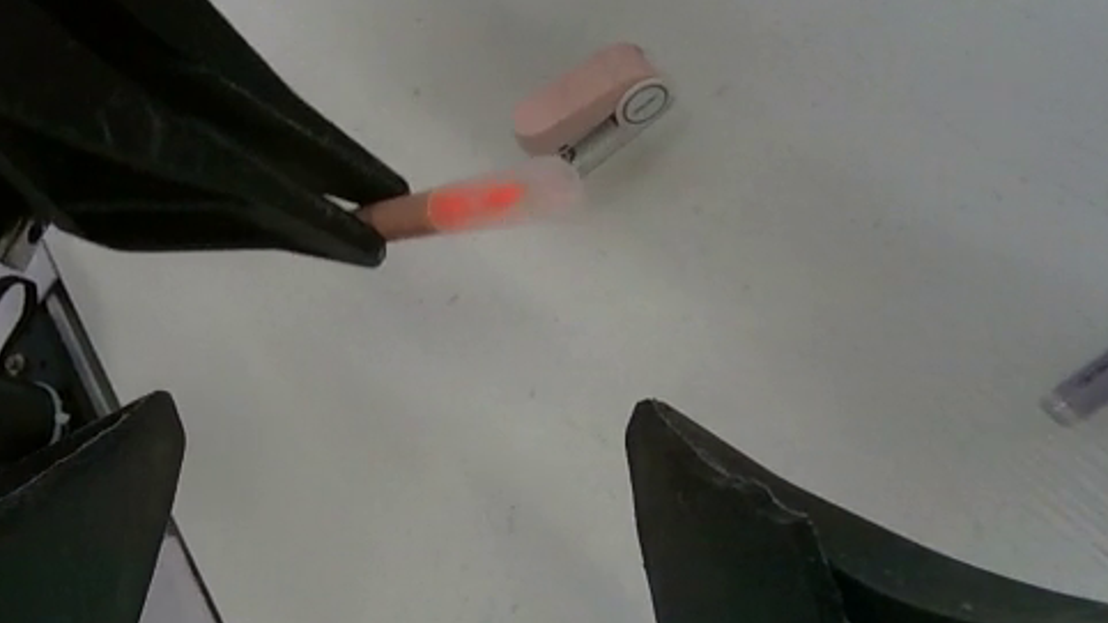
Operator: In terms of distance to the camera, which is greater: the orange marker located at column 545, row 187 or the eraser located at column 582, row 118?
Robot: eraser
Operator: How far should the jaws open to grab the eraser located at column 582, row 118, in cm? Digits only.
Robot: 4.0
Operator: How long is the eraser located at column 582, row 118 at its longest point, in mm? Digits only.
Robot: 62
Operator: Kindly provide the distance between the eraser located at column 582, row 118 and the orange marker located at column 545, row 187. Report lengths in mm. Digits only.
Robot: 205
